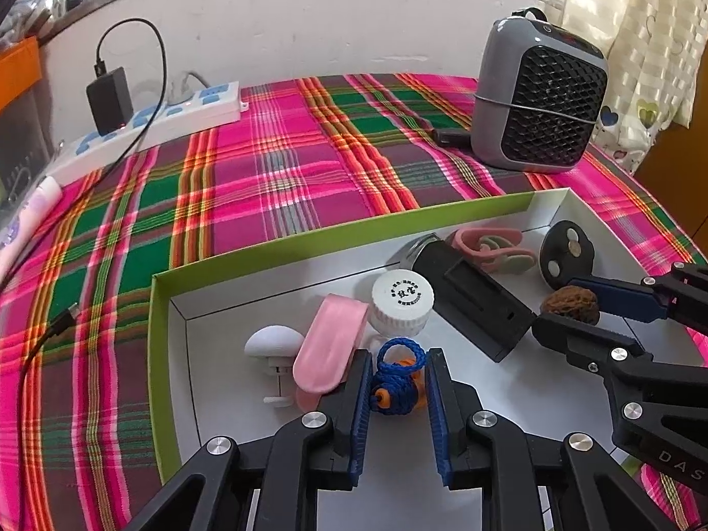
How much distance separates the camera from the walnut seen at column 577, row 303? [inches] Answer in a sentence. The range from the camera to the walnut seen at column 577, row 303 is 5.3 inches.
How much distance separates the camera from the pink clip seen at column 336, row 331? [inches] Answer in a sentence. The range from the camera to the pink clip seen at column 336, row 331 is 4.4 inches.
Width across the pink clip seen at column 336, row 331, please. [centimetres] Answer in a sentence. To grasp the pink clip seen at column 336, row 331, the gripper must open about 1.8 centimetres.
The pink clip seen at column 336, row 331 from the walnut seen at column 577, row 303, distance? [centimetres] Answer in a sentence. Taking depth into account, the pink clip seen at column 336, row 331 and the walnut seen at column 577, row 303 are 11.1 centimetres apart.
